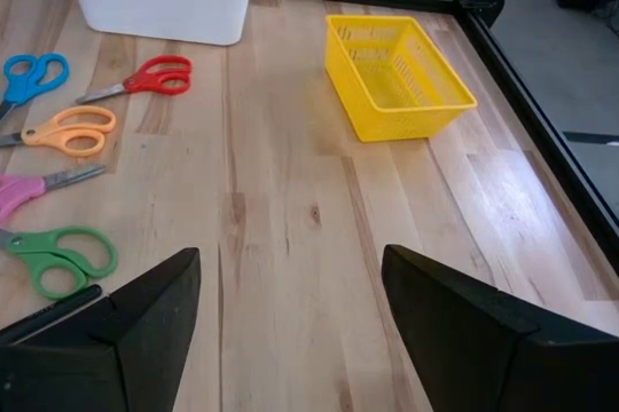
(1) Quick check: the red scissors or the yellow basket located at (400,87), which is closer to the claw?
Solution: the red scissors
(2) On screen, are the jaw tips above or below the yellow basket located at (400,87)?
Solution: below
